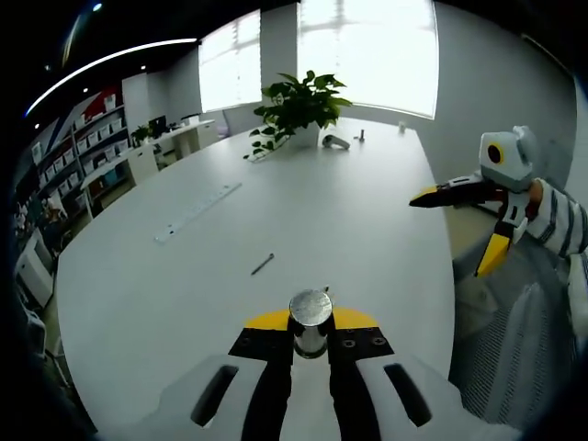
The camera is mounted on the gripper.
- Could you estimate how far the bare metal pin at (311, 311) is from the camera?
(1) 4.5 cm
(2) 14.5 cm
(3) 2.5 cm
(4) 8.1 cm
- (4) 8.1 cm
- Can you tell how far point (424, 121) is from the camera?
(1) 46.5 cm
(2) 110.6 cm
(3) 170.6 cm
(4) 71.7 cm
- (3) 170.6 cm
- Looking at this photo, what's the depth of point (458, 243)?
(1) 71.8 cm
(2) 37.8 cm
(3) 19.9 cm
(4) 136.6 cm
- (4) 136.6 cm
